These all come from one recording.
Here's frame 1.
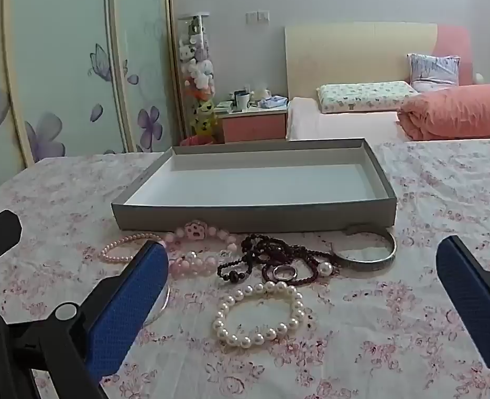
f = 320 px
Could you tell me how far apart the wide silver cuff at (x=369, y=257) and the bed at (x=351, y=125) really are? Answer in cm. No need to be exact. 147 cm.
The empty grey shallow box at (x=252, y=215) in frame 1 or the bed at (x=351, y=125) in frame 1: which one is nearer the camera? The empty grey shallow box.
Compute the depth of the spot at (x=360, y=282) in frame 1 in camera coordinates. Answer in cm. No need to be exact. 26 cm.
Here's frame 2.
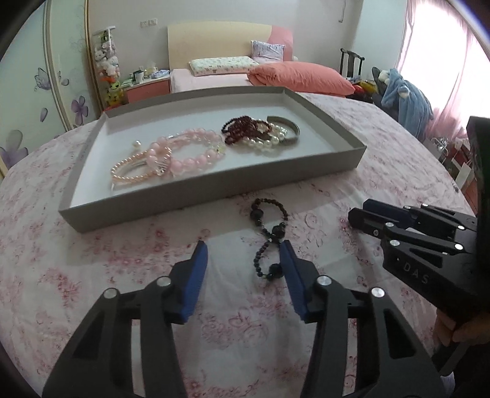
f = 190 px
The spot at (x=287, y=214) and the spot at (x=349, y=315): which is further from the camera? The spot at (x=287, y=214).
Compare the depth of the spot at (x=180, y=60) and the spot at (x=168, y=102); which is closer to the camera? The spot at (x=168, y=102).
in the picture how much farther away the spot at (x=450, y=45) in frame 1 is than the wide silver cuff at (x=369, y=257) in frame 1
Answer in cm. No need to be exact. 159 cm.
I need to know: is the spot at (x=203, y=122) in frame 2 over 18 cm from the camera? Yes.
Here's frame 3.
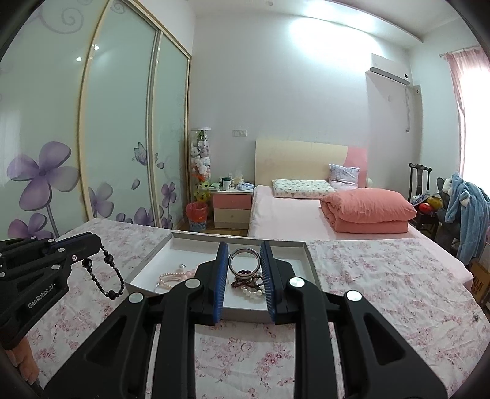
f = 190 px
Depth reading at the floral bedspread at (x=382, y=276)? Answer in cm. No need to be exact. 30 cm.
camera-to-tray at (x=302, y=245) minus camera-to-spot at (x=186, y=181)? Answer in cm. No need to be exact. -196 cm.
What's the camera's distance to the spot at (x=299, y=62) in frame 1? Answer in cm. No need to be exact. 215 cm.
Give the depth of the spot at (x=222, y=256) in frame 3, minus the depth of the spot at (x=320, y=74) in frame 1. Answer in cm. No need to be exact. -206 cm.
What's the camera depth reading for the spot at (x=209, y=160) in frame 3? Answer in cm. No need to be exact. 223 cm.
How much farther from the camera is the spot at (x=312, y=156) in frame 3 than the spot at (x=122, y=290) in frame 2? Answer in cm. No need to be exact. 206 cm.
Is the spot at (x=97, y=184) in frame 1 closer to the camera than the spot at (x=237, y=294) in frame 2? No.
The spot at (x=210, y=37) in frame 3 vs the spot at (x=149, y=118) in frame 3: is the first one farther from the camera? Yes.
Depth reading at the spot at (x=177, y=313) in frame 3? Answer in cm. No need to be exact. 6 cm.
